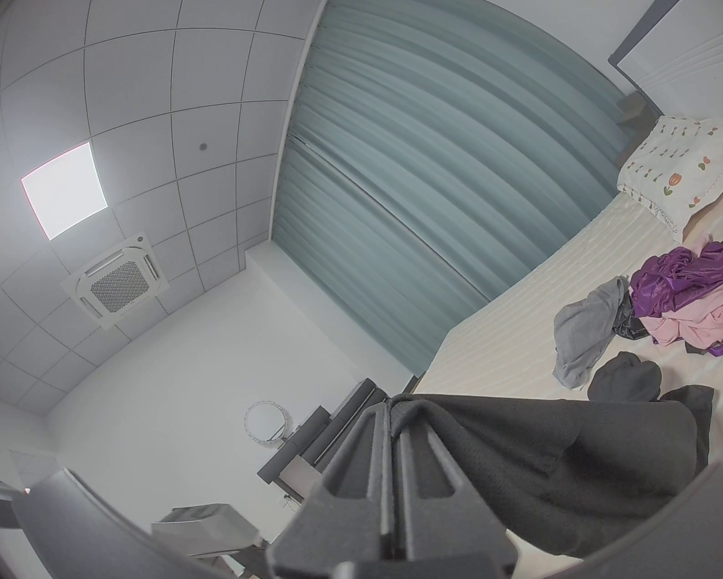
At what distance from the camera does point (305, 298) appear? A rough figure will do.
around 3.12 metres
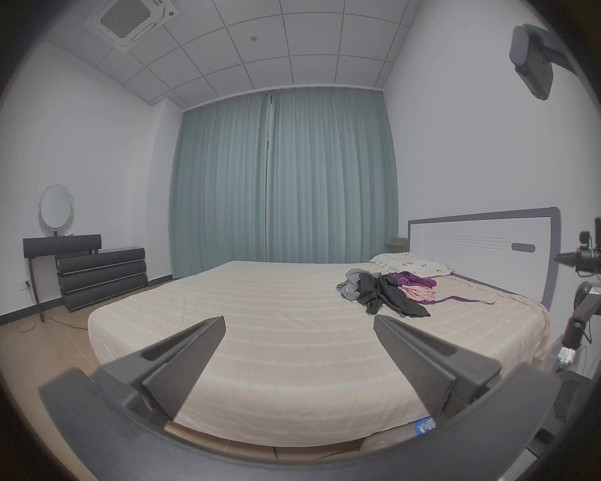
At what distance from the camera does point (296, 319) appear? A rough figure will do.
around 0.57 metres
